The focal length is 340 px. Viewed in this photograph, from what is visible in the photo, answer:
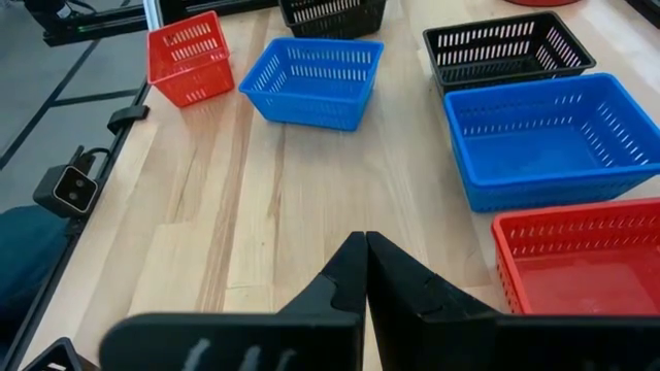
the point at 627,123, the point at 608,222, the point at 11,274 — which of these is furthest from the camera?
the point at 11,274

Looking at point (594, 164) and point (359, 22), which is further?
point (359, 22)

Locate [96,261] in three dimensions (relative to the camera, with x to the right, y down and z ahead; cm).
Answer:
(-24.7, 7.8, 34.7)

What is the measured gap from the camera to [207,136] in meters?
0.435

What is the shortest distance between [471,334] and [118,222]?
0.422 m

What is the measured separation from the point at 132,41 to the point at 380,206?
265.4 cm

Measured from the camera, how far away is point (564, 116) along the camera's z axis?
0.336m

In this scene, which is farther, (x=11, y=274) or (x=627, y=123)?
(x=11, y=274)

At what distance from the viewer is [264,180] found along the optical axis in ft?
1.234

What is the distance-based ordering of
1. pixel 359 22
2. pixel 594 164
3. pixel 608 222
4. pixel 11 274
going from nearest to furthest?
pixel 608 222
pixel 594 164
pixel 359 22
pixel 11 274

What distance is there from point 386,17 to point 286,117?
272 millimetres

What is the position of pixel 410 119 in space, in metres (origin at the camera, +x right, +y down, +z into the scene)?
(0.093, -0.081, 0.398)

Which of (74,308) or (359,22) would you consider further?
(359,22)

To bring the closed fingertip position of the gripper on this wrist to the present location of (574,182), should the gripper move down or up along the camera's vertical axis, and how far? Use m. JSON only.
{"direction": "up", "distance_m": 0.021}

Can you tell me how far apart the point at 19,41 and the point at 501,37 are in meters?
3.508

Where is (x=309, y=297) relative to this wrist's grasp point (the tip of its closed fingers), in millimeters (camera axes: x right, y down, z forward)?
(-15, 2, -46)

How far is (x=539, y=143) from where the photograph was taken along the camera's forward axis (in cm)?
34.4

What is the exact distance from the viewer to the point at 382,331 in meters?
0.082

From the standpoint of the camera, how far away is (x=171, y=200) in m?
0.380

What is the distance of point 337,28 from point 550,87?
30.1 cm

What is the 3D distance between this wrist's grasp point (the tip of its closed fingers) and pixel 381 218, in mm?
220

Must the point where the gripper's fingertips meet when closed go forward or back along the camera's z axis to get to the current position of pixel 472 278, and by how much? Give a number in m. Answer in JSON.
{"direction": "forward", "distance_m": 0.171}

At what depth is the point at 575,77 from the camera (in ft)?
1.007

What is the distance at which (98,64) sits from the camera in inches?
86.43

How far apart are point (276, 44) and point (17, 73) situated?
2.827m

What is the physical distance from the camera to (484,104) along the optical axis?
1.061 ft

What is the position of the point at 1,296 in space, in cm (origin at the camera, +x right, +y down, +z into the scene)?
(-58.9, 19.5, 59.2)
